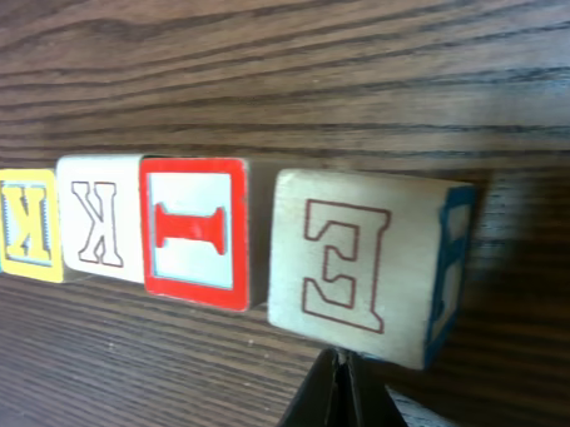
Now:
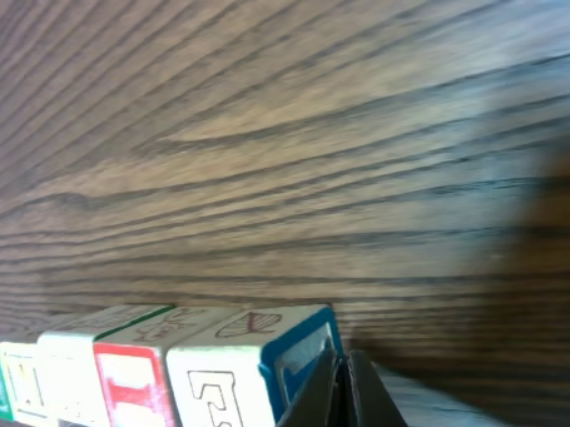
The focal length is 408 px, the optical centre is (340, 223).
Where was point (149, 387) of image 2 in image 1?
[222, 213]
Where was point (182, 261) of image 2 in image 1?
[249, 105]
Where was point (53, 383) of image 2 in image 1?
[67, 217]
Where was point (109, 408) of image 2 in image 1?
[150, 246]
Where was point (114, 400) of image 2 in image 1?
[161, 234]
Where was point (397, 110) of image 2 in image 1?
out of view
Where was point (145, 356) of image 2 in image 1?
[225, 170]
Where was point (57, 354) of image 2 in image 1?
[83, 180]
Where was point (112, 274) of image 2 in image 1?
[145, 123]
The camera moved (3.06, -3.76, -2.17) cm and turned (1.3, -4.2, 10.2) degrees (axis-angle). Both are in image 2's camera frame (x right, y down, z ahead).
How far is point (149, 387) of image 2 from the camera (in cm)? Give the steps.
Same point in image 1: (222, 213)
Lens distortion: small
Without the rotation = (222, 213) rotated by (-1.3, 4.2, -10.2) degrees = (255, 240)
Parallax in y = 240 - 387 = -147 px
Pixels from centre = 240 - 223 = 17 px
Depth = (focal length × move down - pixels from centre × move ahead) / parallax = (408 × (-3.76) - 17 × (-2.17)) / (-147) = (-1534.08 - (-36.89)) / (-147) = -1497.19 / (-147) = 10.2 cm
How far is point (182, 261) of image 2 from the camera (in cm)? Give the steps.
Same point in image 1: (249, 105)
Lens distortion: small
Without the rotation = (249, 105) rotated by (-1.3, 4.2, -10.2) degrees = (262, 132)
Parallax in y = 132 - 261 = -129 px
Pixels from centre = 132 - 223 = -91 px
Depth = (focal length × move down - pixels from centre × move ahead) / parallax = (408 × (-3.76) - (-91) × (-2.17)) / (-129) = (-1534.08 - 197.47) / (-129) = -1731.55 / (-129) = 13.4 cm
